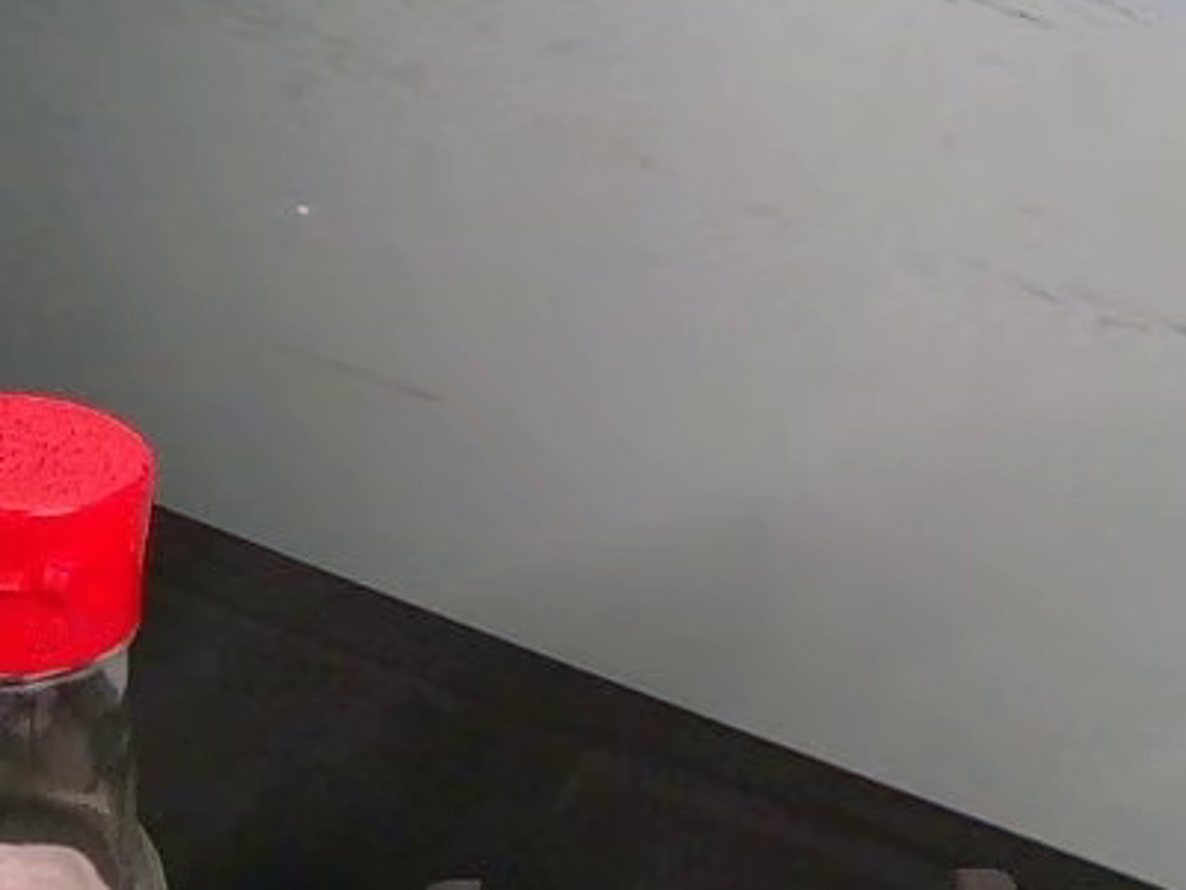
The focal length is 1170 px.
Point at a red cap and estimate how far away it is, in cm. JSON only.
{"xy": [10, 502], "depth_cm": 12.1}
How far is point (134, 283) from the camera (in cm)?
75.1
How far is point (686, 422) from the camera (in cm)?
70.8
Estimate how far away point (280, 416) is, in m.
0.77
